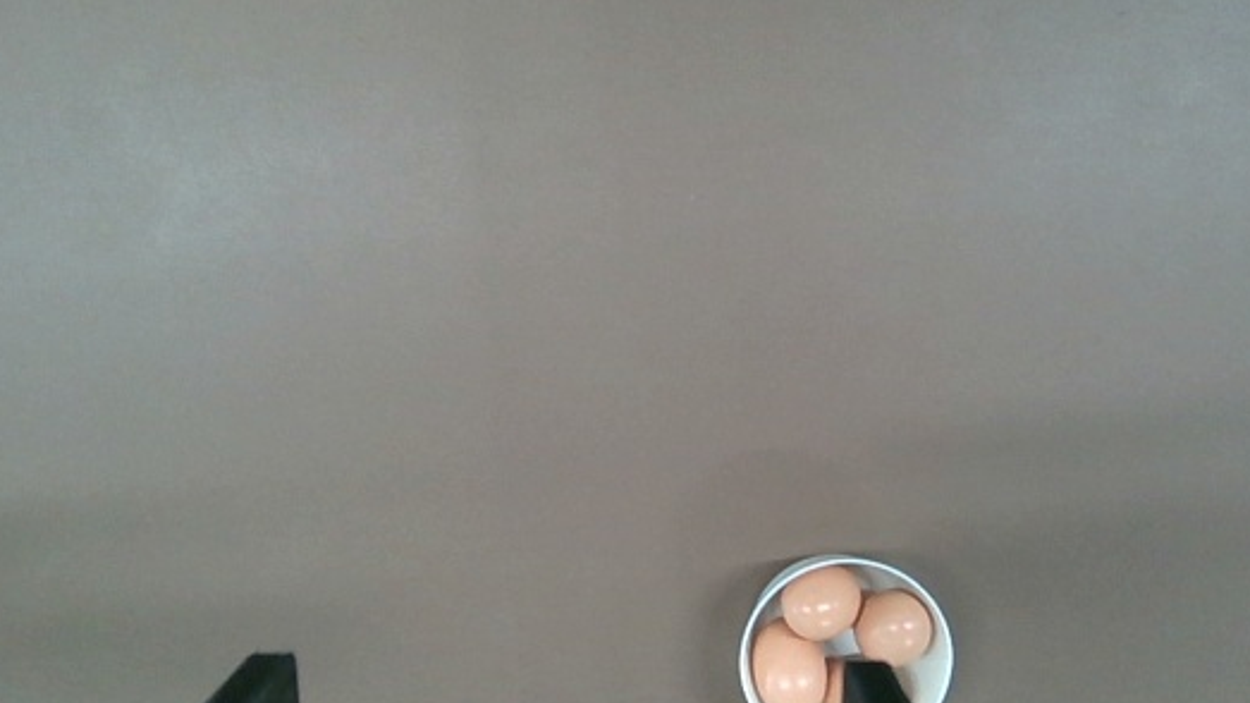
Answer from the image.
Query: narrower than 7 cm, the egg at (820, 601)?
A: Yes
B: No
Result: A: Yes
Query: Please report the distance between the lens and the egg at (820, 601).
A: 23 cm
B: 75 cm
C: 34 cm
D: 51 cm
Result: D: 51 cm
